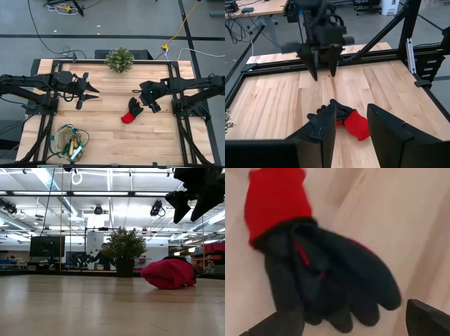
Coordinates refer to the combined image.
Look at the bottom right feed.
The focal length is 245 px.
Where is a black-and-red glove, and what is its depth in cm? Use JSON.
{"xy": [313, 266], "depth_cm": 21.7}
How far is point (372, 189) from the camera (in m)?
0.286
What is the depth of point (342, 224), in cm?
27.3
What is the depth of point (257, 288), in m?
0.249
